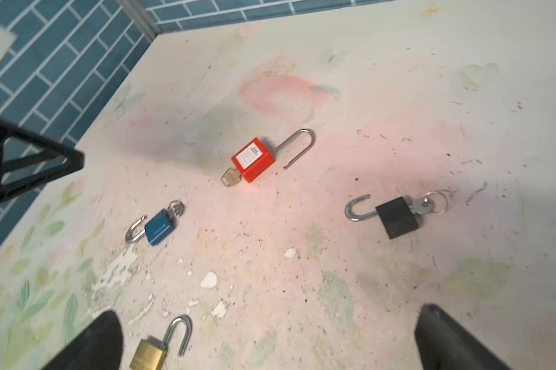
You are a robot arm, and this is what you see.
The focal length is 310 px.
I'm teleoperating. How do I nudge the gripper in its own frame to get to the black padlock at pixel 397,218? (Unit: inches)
5 in to the right, 4 in down, 7 in forward.
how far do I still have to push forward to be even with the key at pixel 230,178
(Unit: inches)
12 in.
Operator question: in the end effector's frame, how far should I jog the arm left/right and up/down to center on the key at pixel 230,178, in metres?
0.04 m to the left, 0.14 m down.
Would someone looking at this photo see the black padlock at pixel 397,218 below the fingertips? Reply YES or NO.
NO.
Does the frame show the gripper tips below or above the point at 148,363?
Above.
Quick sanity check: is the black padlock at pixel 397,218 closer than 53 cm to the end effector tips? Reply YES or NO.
YES.
